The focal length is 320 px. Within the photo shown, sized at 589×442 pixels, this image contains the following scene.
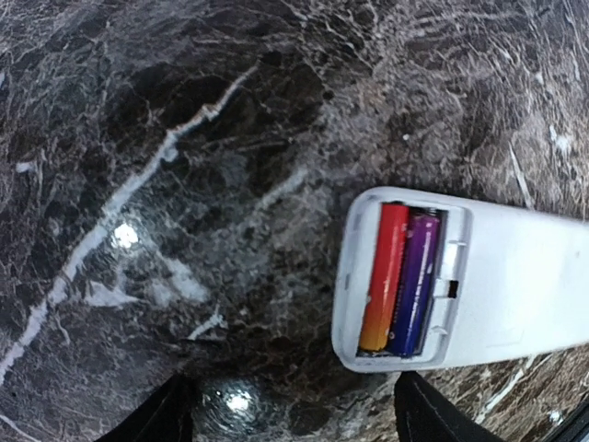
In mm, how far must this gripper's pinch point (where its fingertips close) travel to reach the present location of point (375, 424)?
41

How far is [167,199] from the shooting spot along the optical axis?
8.9 cm

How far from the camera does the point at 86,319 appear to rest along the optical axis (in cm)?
9.0

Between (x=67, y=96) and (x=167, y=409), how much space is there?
10.3 centimetres

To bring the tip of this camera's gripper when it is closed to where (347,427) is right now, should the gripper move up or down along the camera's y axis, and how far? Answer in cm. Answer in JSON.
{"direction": "down", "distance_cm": 2.4}

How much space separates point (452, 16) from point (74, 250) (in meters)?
0.160

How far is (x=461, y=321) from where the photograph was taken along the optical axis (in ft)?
0.270

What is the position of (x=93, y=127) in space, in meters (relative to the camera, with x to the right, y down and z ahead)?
(-0.062, -0.030, 0.085)

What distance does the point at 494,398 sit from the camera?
0.107 metres

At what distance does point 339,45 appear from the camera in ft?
0.292

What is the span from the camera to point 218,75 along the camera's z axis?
87mm

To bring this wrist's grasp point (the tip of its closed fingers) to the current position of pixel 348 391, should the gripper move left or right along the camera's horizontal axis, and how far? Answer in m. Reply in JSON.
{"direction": "right", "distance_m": 0.019}

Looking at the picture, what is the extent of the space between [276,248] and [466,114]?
0.080 m

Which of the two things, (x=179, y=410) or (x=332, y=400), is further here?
(x=332, y=400)

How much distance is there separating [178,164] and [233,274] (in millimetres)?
37

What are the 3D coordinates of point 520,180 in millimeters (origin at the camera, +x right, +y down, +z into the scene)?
(90, -16, 98)

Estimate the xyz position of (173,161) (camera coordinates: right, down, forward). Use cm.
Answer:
(-3.4, -1.8, 8.9)

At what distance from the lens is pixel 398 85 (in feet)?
0.300

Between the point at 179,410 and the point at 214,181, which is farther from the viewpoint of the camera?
the point at 214,181

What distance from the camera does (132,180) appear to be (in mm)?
88

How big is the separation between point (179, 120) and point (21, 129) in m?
0.064

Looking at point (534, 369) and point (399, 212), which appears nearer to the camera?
point (399, 212)

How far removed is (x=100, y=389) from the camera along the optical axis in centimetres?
9.3

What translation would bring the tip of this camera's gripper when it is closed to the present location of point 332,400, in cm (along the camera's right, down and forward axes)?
(1.4, 0.9, 0.7)

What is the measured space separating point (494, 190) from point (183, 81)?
0.112m
